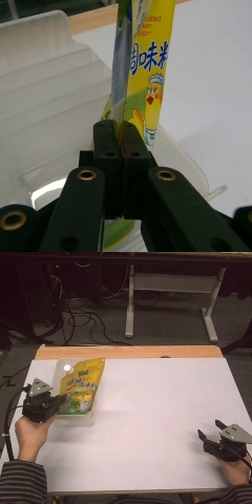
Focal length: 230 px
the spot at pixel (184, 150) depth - 25.8 centimetres.
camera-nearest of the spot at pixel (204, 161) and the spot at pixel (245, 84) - The spot at pixel (204, 161).
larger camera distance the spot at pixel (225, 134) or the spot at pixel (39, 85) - The spot at pixel (225, 134).
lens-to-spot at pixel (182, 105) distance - 30.4 centimetres.
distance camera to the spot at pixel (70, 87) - 22.5 centimetres.
